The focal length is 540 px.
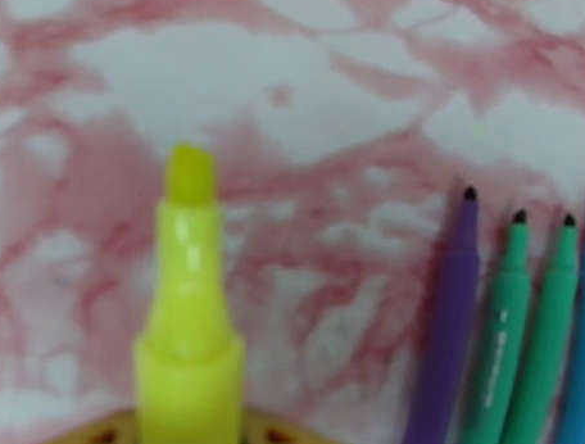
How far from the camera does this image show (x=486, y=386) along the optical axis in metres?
0.176

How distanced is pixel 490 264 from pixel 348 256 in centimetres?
6.0

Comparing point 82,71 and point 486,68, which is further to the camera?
point 486,68

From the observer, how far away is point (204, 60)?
18.9 cm

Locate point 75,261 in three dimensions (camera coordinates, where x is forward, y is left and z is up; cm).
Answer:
(16.6, 7.1, -1.4)

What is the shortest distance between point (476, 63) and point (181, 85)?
12.6cm

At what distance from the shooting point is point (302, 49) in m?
0.198

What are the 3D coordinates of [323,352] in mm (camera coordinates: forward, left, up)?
(177, -11, -44)

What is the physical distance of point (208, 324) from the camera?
6.7cm

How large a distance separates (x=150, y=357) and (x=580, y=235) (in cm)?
20.6

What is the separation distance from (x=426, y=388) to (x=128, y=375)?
0.100m

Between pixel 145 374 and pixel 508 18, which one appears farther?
pixel 508 18

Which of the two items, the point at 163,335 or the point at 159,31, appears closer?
the point at 163,335

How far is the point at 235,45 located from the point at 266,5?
2.3 cm

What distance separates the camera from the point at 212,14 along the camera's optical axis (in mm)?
193

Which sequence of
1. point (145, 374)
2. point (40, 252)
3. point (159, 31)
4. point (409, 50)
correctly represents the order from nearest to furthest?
point (145, 374), point (40, 252), point (159, 31), point (409, 50)

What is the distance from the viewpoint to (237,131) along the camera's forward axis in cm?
18.6

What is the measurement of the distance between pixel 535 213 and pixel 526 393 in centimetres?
7.3

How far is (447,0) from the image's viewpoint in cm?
21.9

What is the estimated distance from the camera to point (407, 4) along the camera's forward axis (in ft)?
0.700

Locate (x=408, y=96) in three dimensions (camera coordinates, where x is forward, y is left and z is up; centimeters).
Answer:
(20.4, -4.7, 4.8)

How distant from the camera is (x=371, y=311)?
184mm

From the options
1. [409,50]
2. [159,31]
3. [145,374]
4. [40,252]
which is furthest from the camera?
[409,50]
